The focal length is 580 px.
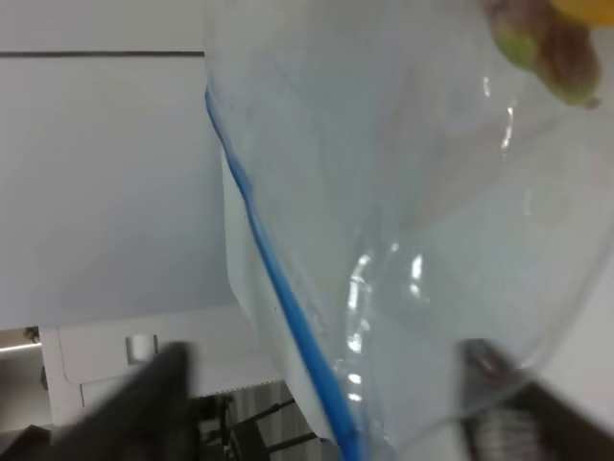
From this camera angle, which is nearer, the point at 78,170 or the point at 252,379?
the point at 78,170

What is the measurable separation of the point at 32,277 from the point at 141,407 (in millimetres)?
758

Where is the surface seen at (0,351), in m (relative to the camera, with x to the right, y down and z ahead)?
(-1.357, 0.531, 2.597)

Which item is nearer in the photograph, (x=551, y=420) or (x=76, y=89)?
(x=551, y=420)

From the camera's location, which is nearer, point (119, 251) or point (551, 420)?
point (551, 420)

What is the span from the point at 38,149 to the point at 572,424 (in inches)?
27.83

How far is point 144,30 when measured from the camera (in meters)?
0.641

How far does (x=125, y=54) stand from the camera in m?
0.656

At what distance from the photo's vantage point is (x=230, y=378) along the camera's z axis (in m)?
1.533

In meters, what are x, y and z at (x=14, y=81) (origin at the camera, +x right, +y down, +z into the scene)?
(-0.320, -0.163, 0.643)

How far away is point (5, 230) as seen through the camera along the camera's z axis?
0.739 m

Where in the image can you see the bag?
(404, 191)

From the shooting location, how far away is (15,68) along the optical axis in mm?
636

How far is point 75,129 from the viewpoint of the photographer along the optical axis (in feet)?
2.258

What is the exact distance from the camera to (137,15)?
63.0cm

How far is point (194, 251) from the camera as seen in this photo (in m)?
0.835

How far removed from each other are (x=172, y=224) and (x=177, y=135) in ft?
0.438

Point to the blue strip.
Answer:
[277,288]

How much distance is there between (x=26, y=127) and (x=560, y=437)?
697mm
